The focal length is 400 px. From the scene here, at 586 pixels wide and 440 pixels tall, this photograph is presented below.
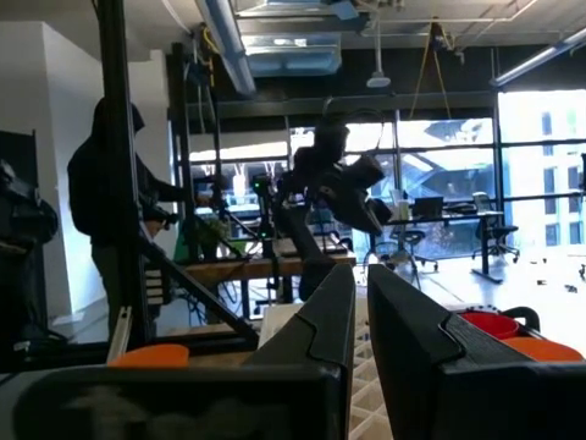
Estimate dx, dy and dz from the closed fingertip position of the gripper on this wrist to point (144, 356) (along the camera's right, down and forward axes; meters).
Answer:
(-0.270, 0.213, 0.591)

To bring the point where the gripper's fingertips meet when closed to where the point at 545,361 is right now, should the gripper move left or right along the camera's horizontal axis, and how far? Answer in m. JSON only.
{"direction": "right", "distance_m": 0.349}

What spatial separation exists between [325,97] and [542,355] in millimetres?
4742

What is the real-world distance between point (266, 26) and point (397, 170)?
2.352 metres

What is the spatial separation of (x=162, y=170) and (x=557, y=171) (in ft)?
15.641

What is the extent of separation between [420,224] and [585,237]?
83.55 inches

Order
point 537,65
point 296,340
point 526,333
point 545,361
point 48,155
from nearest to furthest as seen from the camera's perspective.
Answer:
point 296,340, point 545,361, point 526,333, point 48,155, point 537,65

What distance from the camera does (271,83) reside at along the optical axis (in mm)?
4993

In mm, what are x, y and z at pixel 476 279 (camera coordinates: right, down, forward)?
(2210, 713, 4604)

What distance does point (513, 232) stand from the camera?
15.931ft

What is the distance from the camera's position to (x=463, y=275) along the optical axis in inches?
190.47

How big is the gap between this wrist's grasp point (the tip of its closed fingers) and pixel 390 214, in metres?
0.615

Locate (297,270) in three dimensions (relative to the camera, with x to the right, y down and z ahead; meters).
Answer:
(0.022, 0.224, 1.780)

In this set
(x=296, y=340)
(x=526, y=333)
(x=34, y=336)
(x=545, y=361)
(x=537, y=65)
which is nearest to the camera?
(x=296, y=340)

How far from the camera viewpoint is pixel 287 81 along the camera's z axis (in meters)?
4.981

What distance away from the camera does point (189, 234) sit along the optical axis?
2.035m

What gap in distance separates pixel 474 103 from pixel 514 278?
2.221m

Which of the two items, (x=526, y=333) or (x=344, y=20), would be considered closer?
(x=526, y=333)

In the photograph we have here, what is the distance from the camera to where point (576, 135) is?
184.98 inches

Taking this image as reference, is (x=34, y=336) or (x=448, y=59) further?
(x=448, y=59)

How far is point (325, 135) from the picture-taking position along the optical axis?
64.9 cm

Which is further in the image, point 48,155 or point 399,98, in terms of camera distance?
point 399,98

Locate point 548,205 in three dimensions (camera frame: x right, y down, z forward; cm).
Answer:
(326.6, -17.9, 478.4)

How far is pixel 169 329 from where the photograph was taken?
952 millimetres

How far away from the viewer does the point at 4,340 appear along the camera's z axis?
80.0 cm

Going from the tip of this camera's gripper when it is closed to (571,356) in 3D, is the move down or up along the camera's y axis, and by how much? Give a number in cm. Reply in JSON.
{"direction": "down", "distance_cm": 17.7}

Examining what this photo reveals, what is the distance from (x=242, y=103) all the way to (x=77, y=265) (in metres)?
2.591
